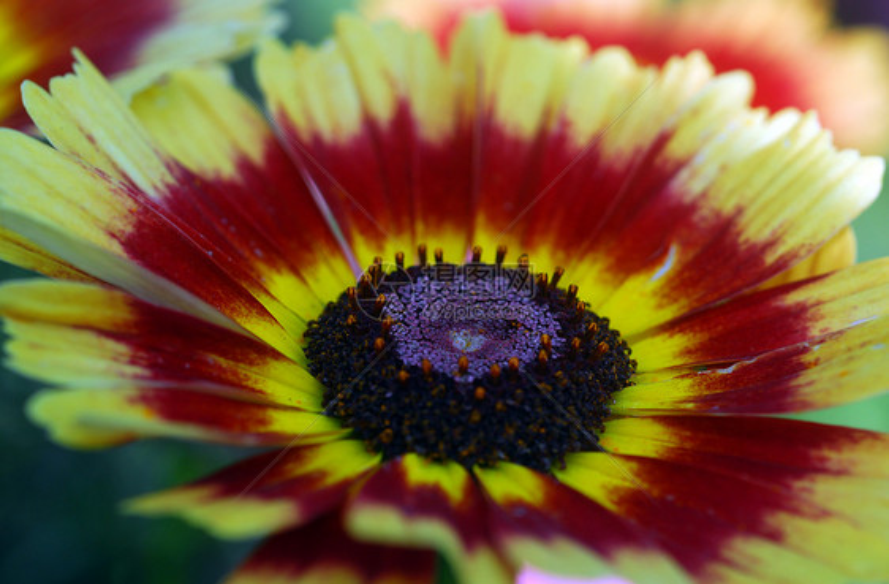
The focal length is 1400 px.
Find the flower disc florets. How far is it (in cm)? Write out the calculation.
Position in the image: (467, 361)
Edges: (306, 345), (628, 380)
Size in pixels = √((628 - 306)² + (380 - 345)²) = 324 px
Physical size ≈ 2.0 cm
Distance from the camera = focal length × physical size / size in pixels = 1400 × 2.0 / 324 = 8.6 cm
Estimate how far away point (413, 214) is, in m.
0.103
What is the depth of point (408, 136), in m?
0.103
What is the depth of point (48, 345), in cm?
7.2
